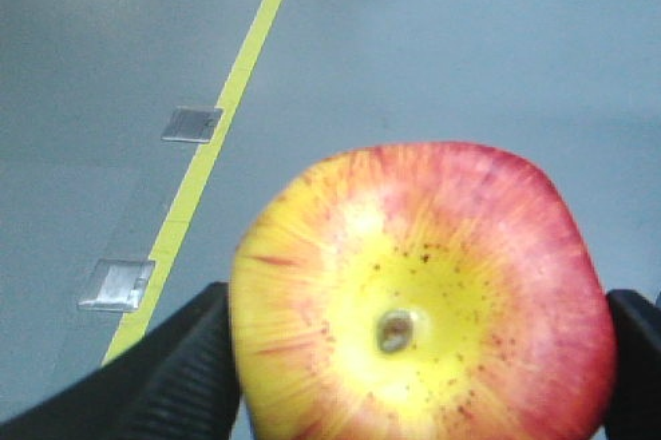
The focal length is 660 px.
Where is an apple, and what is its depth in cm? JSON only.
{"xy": [423, 337], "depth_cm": 10.4}
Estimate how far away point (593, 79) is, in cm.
167.7
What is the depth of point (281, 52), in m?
1.78
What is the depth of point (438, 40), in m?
1.79
